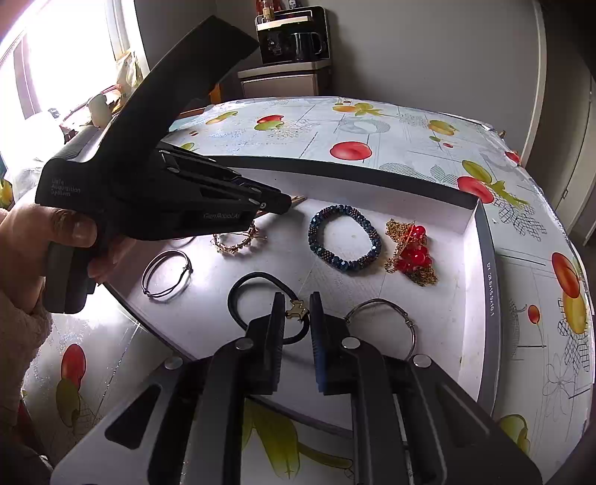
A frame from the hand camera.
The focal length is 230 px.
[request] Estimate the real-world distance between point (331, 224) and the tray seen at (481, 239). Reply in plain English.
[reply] 11.9 centimeters or so.
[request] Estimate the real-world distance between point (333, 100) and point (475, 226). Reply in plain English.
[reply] 45.6 centimeters or so.
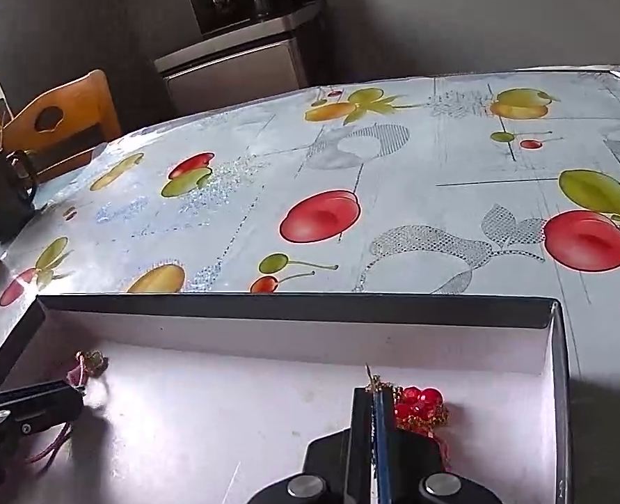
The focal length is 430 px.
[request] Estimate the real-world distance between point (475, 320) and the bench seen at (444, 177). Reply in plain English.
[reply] 16.2 centimeters or so.
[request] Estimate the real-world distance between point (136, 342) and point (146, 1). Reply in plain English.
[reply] 145.9 centimeters or so.
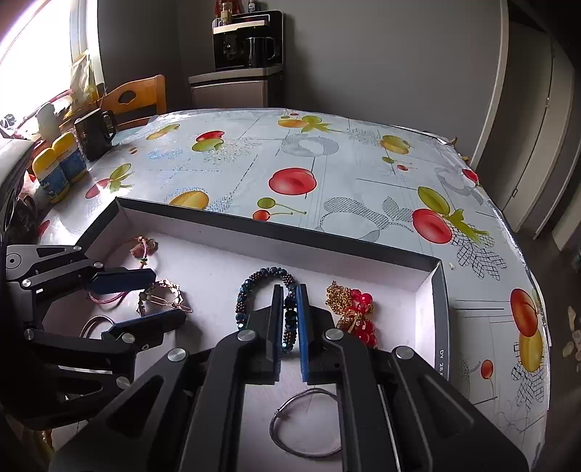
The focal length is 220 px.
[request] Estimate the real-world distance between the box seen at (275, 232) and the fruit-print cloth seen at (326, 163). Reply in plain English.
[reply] 17.3 centimeters or so.
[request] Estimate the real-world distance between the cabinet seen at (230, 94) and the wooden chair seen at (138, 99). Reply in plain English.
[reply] 44.1 centimeters or so.
